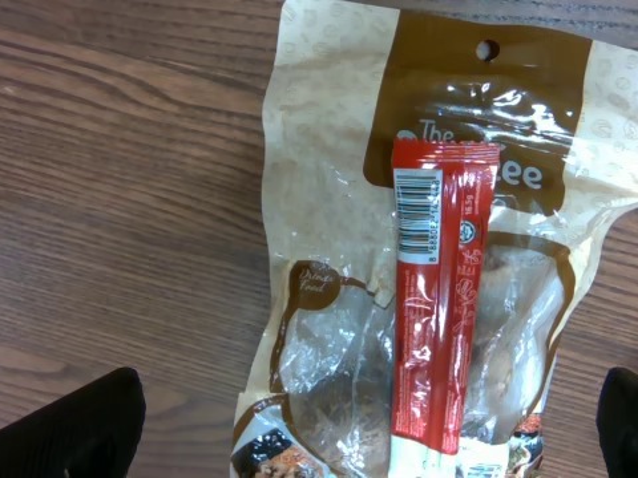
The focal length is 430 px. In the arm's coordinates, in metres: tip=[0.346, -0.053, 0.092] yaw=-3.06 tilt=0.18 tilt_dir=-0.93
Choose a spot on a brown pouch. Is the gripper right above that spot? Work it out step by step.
Brown pouch: pixel (334, 133)
Where the gripper would land: (379, 273)
Offset right in the image ≈ -0.018 m
Offset up in the image ≈ 0.051 m
Image right, in the arm's axes = (cos(yaw), sin(yaw)) = (cos(-3.06), sin(-3.06)) = (-0.997, -0.082)
Image up, in the arm's axes = (-sin(yaw), cos(yaw)) = (0.082, -0.997)
Move = offset right × image right + offset up × image up = -0.018 × (-0.997, -0.082) + 0.051 × (0.082, -0.997) = (0.022, -0.049) m
Target = tip + move = (0.346, -0.053) + (0.022, -0.049) = (0.368, -0.102) m
Length of the move = √(0.022² + (-0.049)²) = 0.054 m
Lined up (within 0.02 m)? 0.054 ≥ 0.02, so no
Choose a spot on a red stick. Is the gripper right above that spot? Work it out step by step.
Red stick: pixel (431, 306)
Where the gripper would land: (379, 273)
Offset right in the image ≈ 0.019 m
Offset up in the image ≈ -0.008 m
Image right, in the arm's axes = (cos(yaw), sin(yaw)) = (cos(-3.06), sin(-3.06)) = (-0.997, -0.082)
Image up, in the arm's axes = (-sin(yaw), cos(yaw)) = (0.082, -0.997)
Move = offset right × image right + offset up × image up = 0.019 × (-0.997, -0.082) + (-0.008) × (0.082, -0.997) = (-0.020, 0.006) m
Target = tip + move = (0.346, -0.053) + (-0.020, 0.006) = (0.326, -0.047) m
Length of the move = √((-0.020)² + 0.006²) = 0.021 m
Lined up (within 0.02 m)? 0.021 ≥ 0.02, so no
